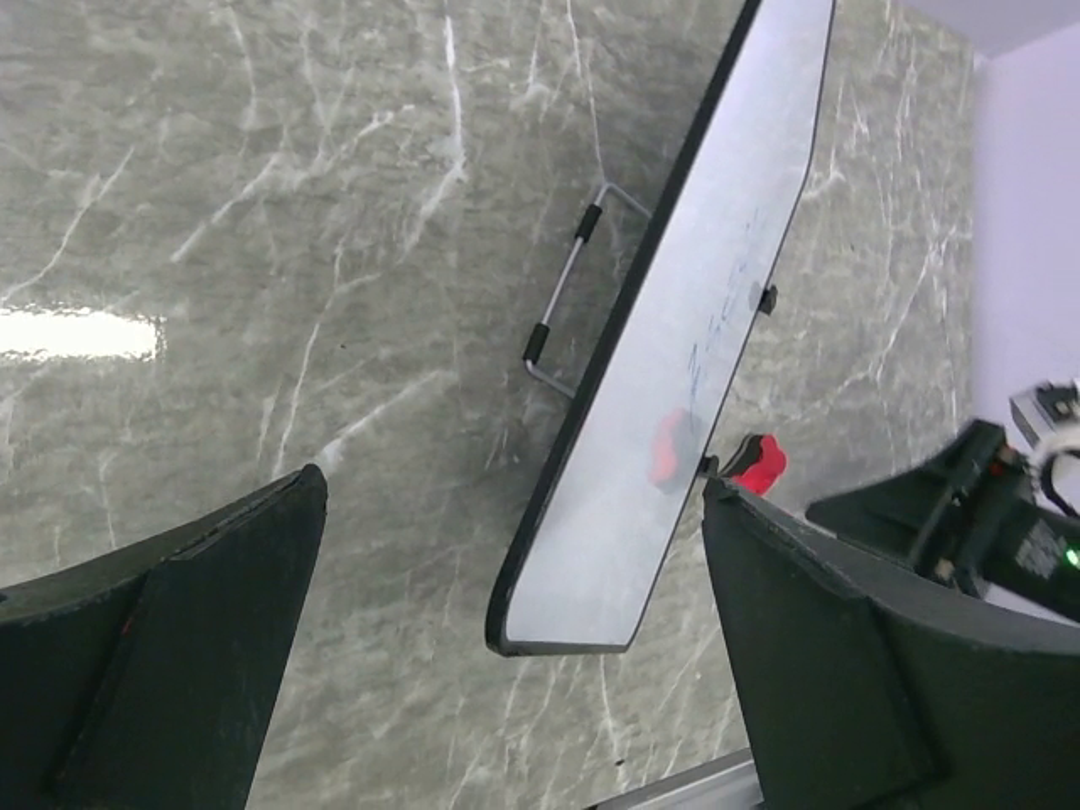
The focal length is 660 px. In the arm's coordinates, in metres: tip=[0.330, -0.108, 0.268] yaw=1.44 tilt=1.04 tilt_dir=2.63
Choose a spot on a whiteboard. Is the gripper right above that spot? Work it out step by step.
Whiteboard: pixel (583, 564)
Where the gripper would land: (285, 456)
Error right in the image: about 0.085 m
Error up in the image: about -0.040 m
Image right, in the arm's axes = (cos(yaw), sin(yaw)) = (cos(1.44), sin(1.44)) = (0.130, 0.991)
Image up, in the arm's axes = (-sin(yaw), cos(yaw)) = (-0.991, 0.130)
Move = error right * image right + error up * image up = 0.085 * (0.130, 0.991) + (-0.040) * (-0.991, 0.130) = (0.051, 0.079) m
Goal = tip + move = (0.330, -0.108) + (0.051, 0.079) = (0.381, -0.029) m
Length of the move = sqrt(0.051^2 + 0.079^2) = 0.094 m
Lined up (within 0.02 m)? 0.094 >= 0.02, so no
